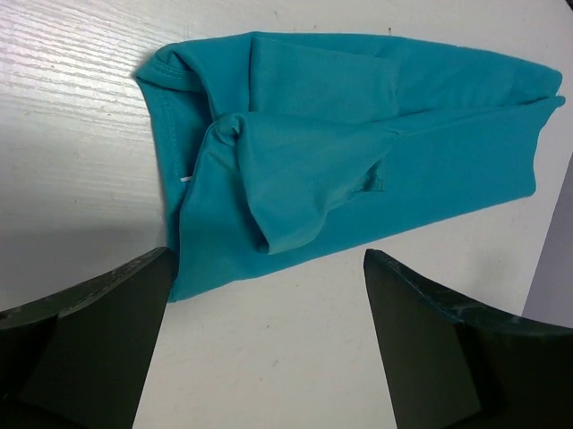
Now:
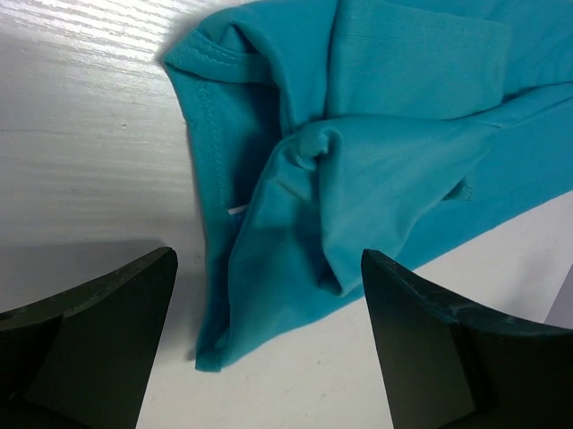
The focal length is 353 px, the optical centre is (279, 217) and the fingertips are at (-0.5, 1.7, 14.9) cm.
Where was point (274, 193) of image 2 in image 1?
[209, 162]
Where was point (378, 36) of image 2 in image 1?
[284, 64]
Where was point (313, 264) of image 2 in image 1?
[250, 228]
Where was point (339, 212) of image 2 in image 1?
[255, 178]
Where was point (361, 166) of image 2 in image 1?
[268, 145]
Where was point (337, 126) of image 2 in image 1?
[245, 114]
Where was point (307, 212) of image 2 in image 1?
[236, 180]
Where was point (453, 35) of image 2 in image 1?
[347, 66]
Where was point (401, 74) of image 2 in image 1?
[306, 90]
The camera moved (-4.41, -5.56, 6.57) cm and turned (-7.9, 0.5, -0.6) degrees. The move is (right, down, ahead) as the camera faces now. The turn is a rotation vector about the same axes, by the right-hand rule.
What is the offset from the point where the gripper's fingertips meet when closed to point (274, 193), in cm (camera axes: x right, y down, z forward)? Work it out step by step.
Match in image 1: (209, 162)
Lens distortion: small
With the camera's turn undone = (209, 162) rotated by (7.9, -0.5, 0.6) degrees = (204, 110)
Shift in y = 110 - 193 = -83 px
Pixels from centre = 110 - 217 = -107 px
Depth = (focal length * move down - pixels from centre * move ahead) / shift = (353 * (-5.56) - (-107) * 6.57) / (-83) = (-1962.68 - (-702.99)) / (-83) = -1259.69 / (-83) = 15.2 cm
Right of the camera = (x - centre x) * depth / focal length = (274 - 279) * 15.2 / 353 = -0.2 cm
Down from the camera = (y - centre y) * depth / focal length = (193 - 217) * 15.2 / 353 = -1.0 cm
Offset = (right, down, depth) - fingertips = (-0.2, -1.0, 15.2) - (-0.5, 1.7, 14.9) = (0.3, -2.7, 0.3) cm
Between the fingers? no
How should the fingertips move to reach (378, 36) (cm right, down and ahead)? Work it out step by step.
Match in image 1: (284, 64)
Lens distortion: small
With the camera's turn undone = (284, 64) rotated by (7.9, -0.5, 0.6) degrees = (283, 2)
Shift in x = 283 - 378 = -95 px
Pixels from centre = 283 - 279 = 4 px
Depth = (focal length * move right - pixels from centre * move ahead) / shift = (353 * (-4.41) - 4 * 6.57) / (-95) = (-1556.73 - 26.28) / (-95) = -1583.01 / (-95) = 16.7 cm
Right of the camera = (x - centre x) * depth / focal length = (378 - 279) * 16.7 / 353 = 4.7 cm
Down from the camera = (y - centre y) * depth / focal length = (36 - 217) * 16.7 / 353 = -8.6 cm
Offset = (right, down, depth) - fingertips = (4.7, -8.6, 16.7) - (-0.5, 1.7, 14.9) = (5.2, -10.3, 1.8) cm
Between the fingers? no
